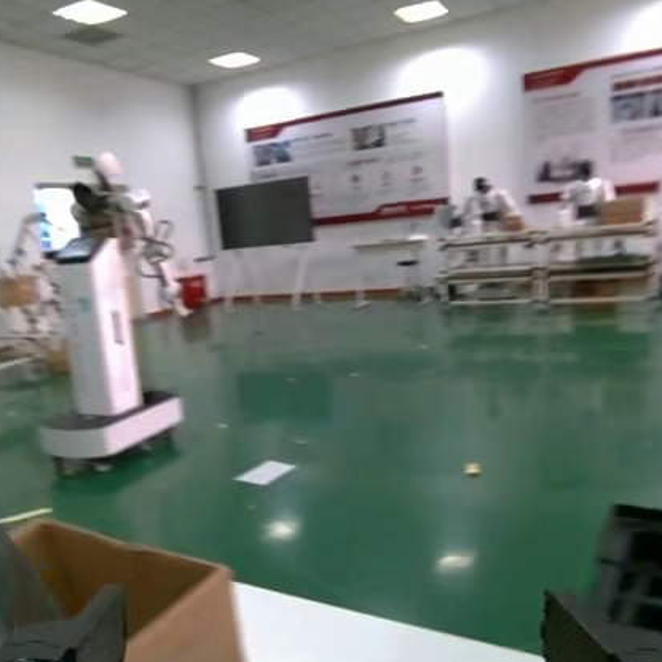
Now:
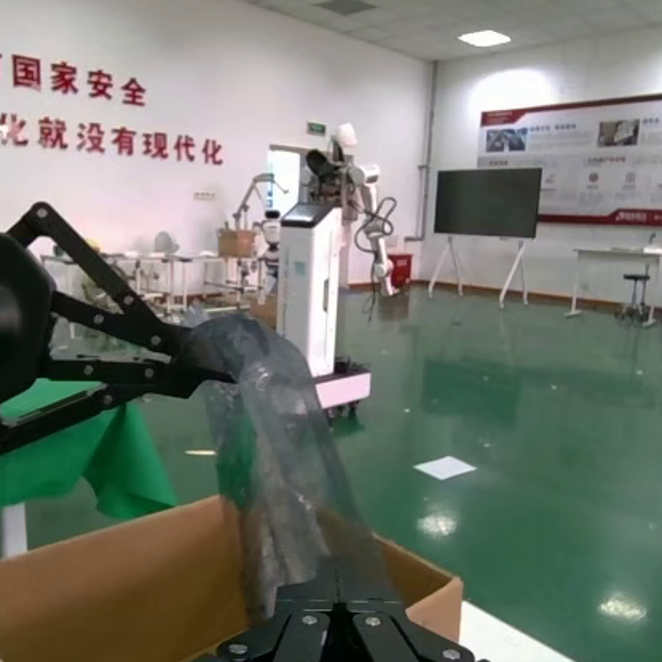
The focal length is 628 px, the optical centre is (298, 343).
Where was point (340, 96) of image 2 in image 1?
[103, 126]
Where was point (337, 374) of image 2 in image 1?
[145, 405]
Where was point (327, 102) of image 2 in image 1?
[90, 134]
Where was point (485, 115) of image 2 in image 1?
[249, 132]
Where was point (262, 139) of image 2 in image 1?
[26, 179]
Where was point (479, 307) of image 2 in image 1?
[276, 313]
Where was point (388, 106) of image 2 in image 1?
[154, 132]
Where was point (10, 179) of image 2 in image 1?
out of view
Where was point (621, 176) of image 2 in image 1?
[378, 175]
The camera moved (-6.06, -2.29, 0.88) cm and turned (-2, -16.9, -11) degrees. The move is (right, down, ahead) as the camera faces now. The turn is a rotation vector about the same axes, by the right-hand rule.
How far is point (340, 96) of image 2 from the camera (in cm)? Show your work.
Match in image 1: (103, 126)
Lens distortion: small
With the camera's turn undone = (103, 126) rotated by (2, 16.9, 11) degrees = (337, 94)
Disparity in x = 337 - 340 = -3 px, too small to triangulate
Depth by eye ~ 679.2 cm
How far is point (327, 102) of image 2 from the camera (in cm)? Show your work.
Match in image 1: (90, 134)
Lens distortion: small
With the camera's turn undone = (90, 134) rotated by (2, 16.9, 11) degrees = (324, 101)
Disparity in x = 324 - 327 = -3 px, too small to triangulate
Depth by eye ~ 671.7 cm
